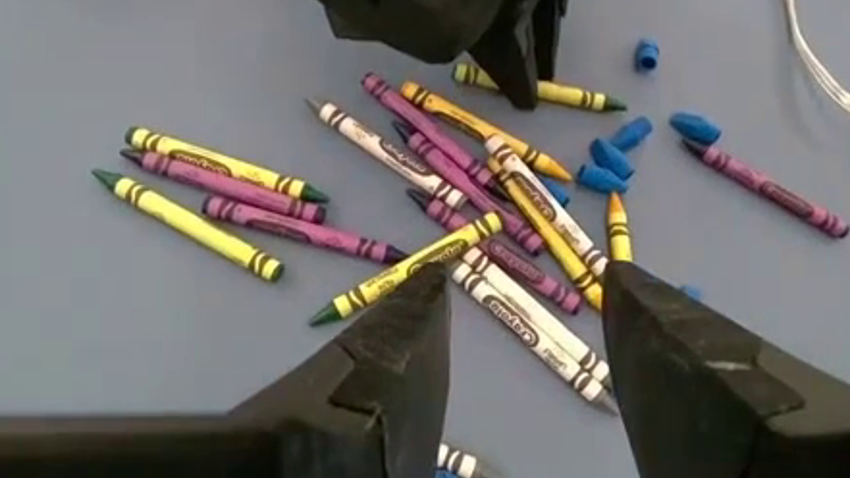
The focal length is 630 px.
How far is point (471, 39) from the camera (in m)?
0.216
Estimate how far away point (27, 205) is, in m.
0.259
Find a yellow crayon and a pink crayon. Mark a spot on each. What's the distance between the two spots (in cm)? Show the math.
Yellow crayon: pixel (132, 191), depth: about 26.1 cm
Pink crayon: pixel (714, 157), depth: about 31.4 cm
Offset across the image: about 26.5 cm
Depth offset = 31.4 - 26.1 = 5.3 cm
Distance = sqrt(offset across the image^2 + depth offset^2) = sqrt(26.5^2 + 5.3^2) = 27.0 cm
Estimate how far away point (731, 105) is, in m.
0.339
